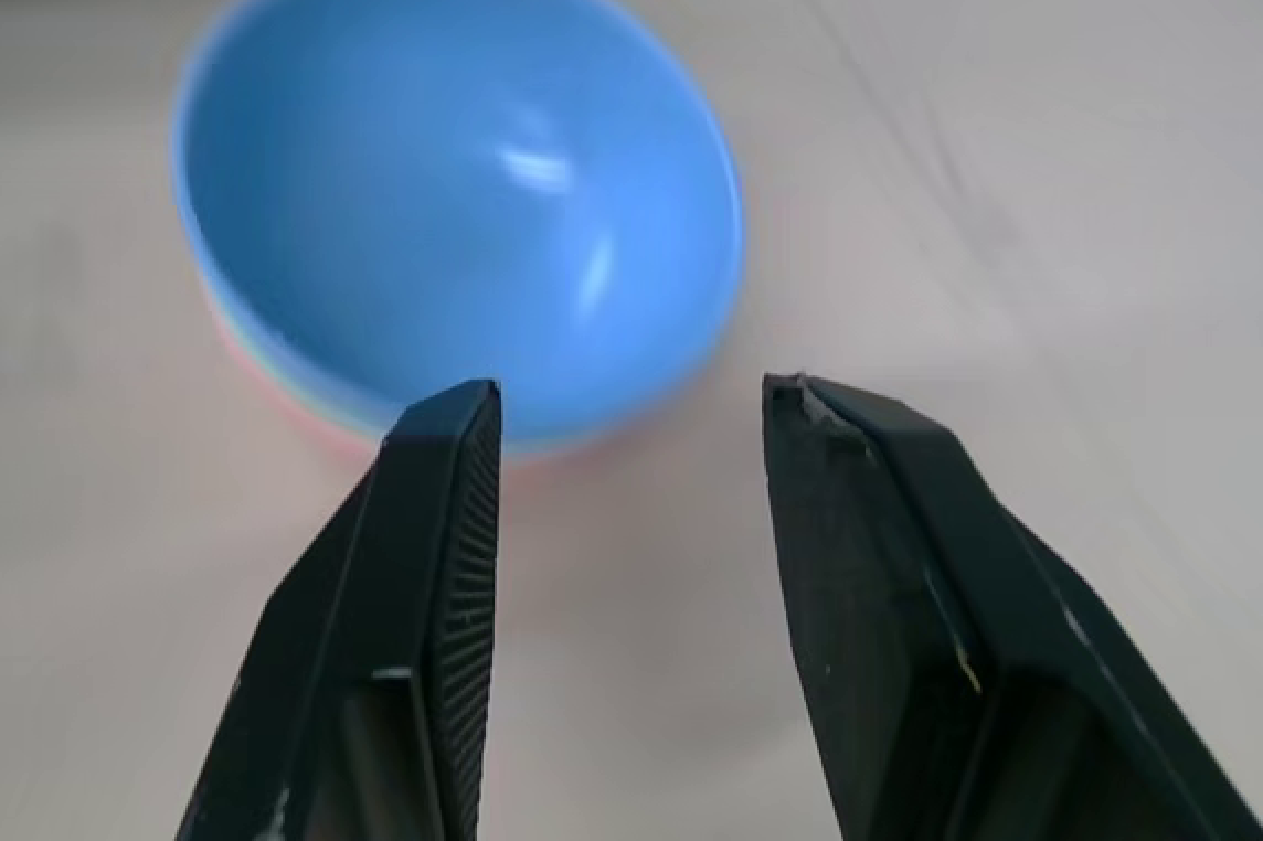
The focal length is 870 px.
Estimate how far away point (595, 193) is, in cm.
26.8
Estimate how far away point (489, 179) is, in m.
0.269
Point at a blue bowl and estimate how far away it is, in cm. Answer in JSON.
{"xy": [449, 173], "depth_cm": 26.4}
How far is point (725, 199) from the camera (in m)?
0.243
